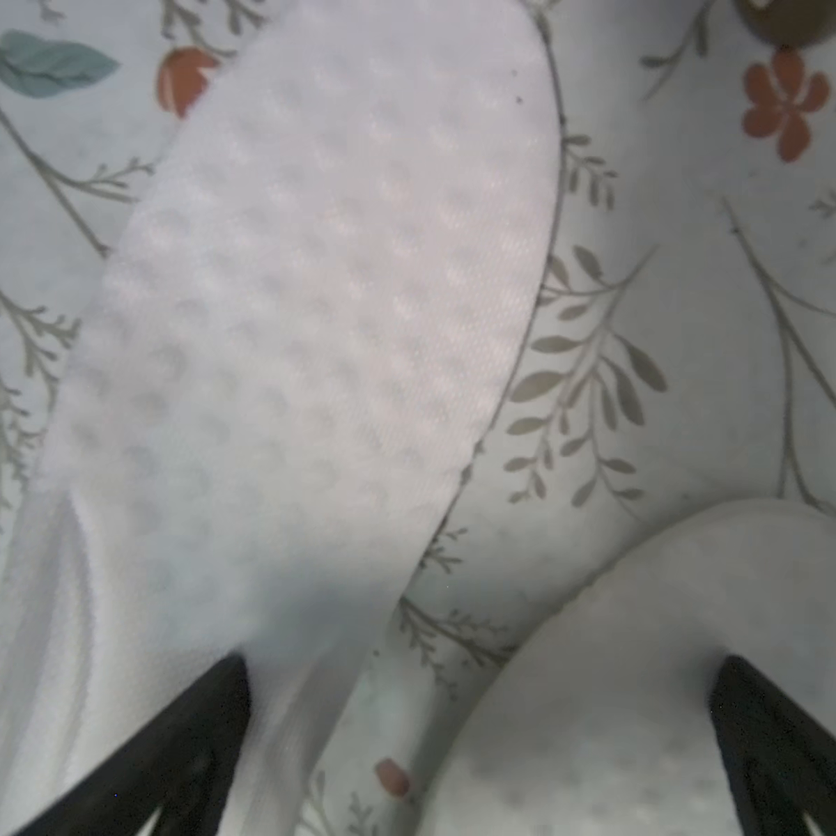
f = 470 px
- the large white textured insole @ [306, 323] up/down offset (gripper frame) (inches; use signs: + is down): -2.5
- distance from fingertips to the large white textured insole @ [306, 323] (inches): 2.9
